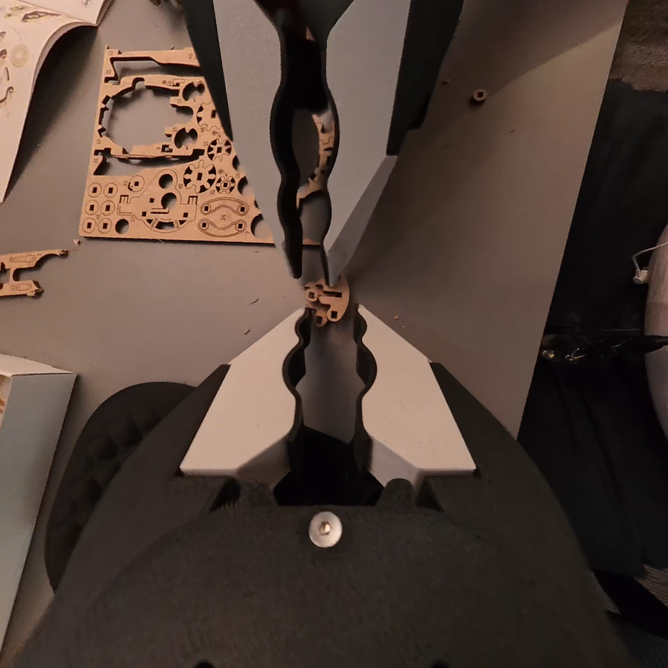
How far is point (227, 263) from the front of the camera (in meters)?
0.170

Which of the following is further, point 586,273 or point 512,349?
point 586,273

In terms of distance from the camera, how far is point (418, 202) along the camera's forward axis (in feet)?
0.515

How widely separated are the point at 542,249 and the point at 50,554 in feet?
0.981

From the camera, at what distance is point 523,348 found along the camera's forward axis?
0.462ft

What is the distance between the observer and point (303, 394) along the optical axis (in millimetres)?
154

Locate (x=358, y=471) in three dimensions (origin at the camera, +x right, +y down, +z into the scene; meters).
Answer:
(0.012, 0.068, 0.139)

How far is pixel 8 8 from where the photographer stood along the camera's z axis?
7.85 inches

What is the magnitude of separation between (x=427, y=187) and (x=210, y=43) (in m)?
0.114

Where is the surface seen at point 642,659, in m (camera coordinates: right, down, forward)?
(0.222, 0.234, 0.202)

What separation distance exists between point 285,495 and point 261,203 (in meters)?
0.141

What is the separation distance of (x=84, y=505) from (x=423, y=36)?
24.5 centimetres

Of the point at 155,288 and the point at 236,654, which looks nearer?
the point at 236,654

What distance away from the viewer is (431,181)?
0.515ft

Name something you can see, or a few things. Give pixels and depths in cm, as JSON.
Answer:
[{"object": "laser-cut wooden sheet", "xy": [151, 181], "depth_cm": 17.9}, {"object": "grey table", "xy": [144, 307], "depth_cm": 17.4}, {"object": "loose wooden strip", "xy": [25, 260], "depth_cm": 18.7}, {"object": "booklet", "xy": [36, 54], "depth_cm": 18.7}]

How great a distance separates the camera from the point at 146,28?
198 mm

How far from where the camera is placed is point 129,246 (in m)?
0.181
